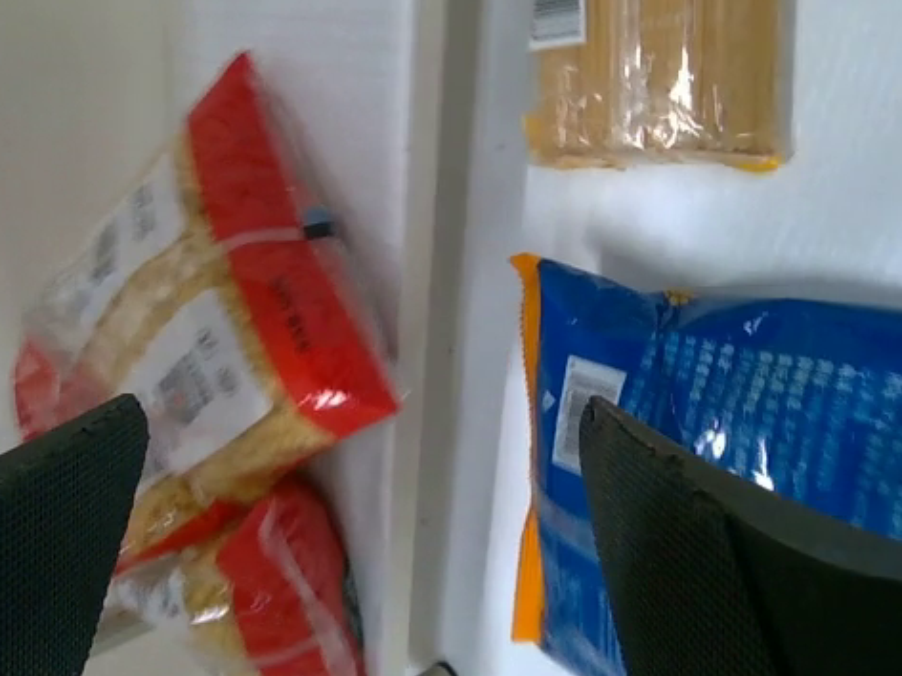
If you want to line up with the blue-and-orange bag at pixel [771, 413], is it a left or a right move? right
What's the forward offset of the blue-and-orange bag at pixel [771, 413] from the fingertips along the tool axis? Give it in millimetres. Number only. 38
